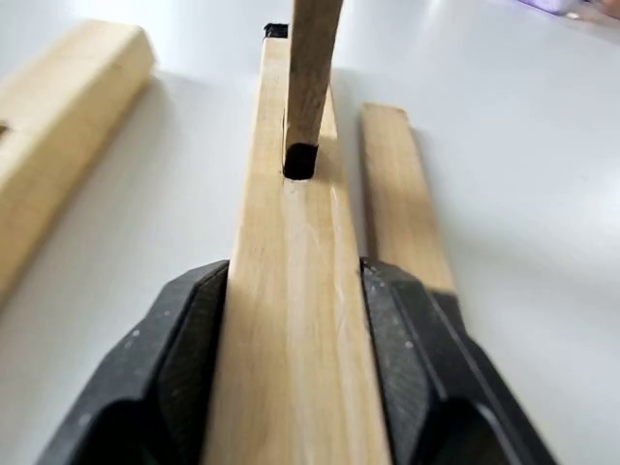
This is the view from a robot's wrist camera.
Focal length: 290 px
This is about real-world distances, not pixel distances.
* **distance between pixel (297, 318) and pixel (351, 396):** 2.2 centimeters.
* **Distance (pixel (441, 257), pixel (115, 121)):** 14.7 centimeters.
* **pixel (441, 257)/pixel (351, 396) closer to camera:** Pixel (351, 396).
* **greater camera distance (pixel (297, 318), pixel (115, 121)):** Pixel (115, 121).
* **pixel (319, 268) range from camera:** 8.5 centimeters.
